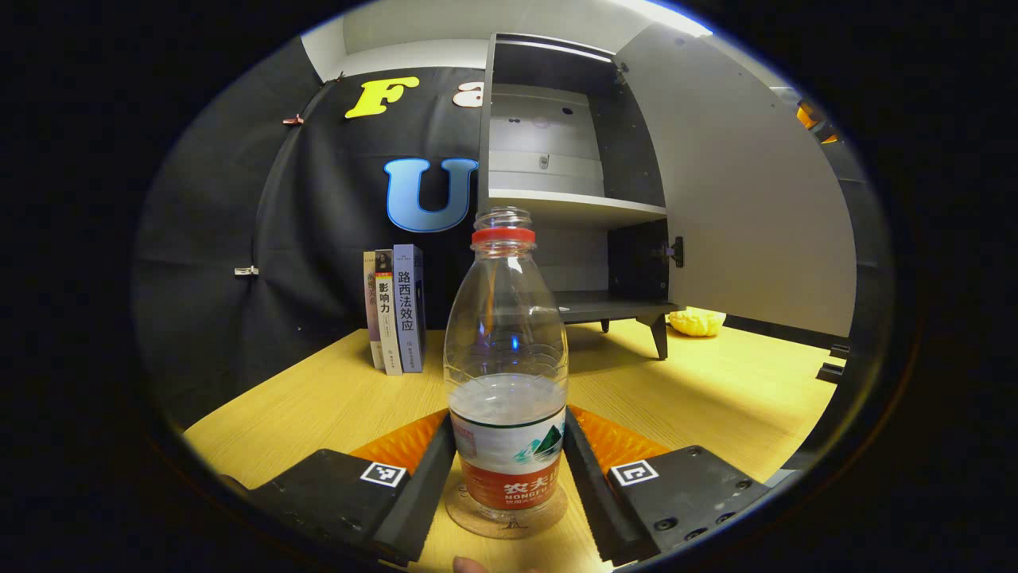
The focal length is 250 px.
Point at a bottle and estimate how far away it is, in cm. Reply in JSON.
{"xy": [507, 351], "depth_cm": 9.9}
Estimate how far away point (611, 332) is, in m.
0.681
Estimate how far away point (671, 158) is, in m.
0.352
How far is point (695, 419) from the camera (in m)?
0.228
